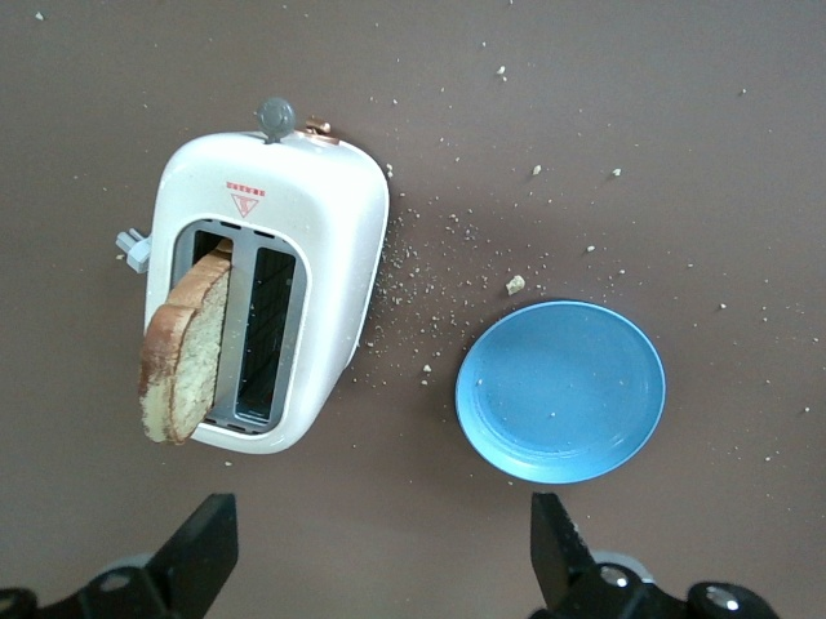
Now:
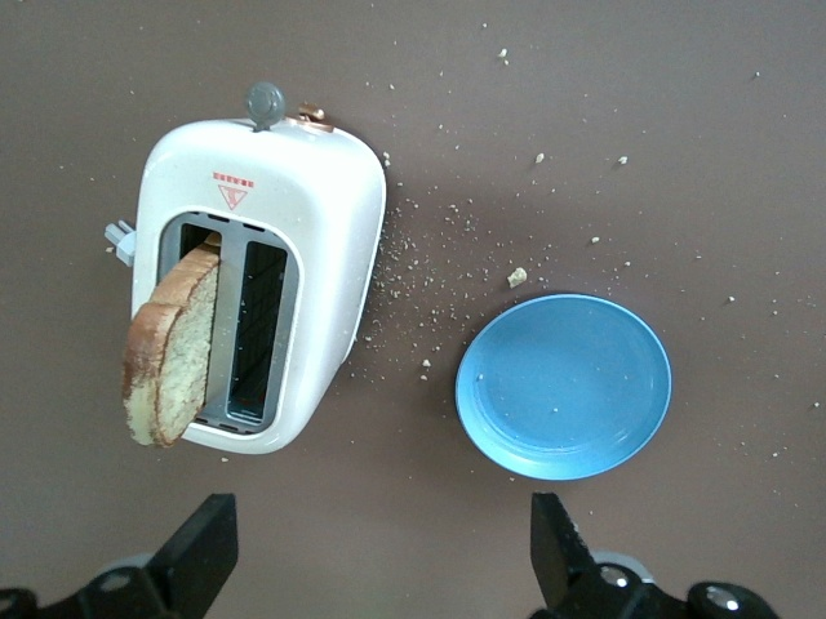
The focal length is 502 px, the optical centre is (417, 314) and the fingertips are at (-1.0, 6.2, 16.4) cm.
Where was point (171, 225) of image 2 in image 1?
[185, 231]
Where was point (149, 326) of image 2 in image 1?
[166, 327]
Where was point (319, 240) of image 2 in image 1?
[326, 247]
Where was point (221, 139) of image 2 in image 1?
[234, 151]
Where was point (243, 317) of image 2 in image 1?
[252, 321]
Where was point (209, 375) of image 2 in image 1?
[218, 377]
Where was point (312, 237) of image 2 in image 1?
[320, 244]
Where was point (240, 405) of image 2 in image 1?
[247, 406]
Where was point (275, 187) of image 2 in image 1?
[285, 196]
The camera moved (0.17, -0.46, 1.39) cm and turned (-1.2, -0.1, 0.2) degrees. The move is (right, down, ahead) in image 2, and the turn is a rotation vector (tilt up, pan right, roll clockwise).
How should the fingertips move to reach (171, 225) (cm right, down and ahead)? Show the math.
Match in image 1: (185, 231)
Lens distortion: small
Without the rotation = (185, 231) rotated by (1.2, 0.1, -0.2) degrees = (185, 221)
Disparity in x = 185 - 171 = 14 px
Pixels from centre = 185 - 417 = -232 px
Depth = (focal length × move right - pixels from centre × move ahead) / disparity = (502 × 0.17 - (-232) × 1.39) / 14 = (85.34 - (-322.48)) / 14 = 407.82 / 14 = 29.1 cm
Right of the camera ≈ -14.4 cm
Down from the camera ≈ -5.3 cm
Offset = (right, down, depth) - fingertips = (-14.4, -5.3, 29.1) - (-1.0, 6.2, 16.4) = (-13.4, -11.5, 12.7) cm
Is that point where the fingertips would close? no
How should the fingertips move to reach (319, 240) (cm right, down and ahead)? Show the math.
Match in image 1: (326, 247)
Lens distortion: small
Without the rotation = (326, 247) rotated by (1.2, 0.1, -0.2) degrees = (326, 237)
Disparity in x = 326 - 319 = 7 px, too small to triangulate
Depth ≈ 29.1 cm
Right of the camera = (x - centre x) × depth / focal length = (319 - 417) × 29.1 / 502 = -5.7 cm
Down from the camera = (y - centre y) × depth / focal length = (240 - 314) × 29.1 / 502 = -4.3 cm
Offset = (right, down, depth) - fingertips = (-5.7, -4.3, 29.1) - (-1.0, 6.2, 16.4) = (-4.7, -10.5, 12.7) cm
Is that point where the fingertips would close? no
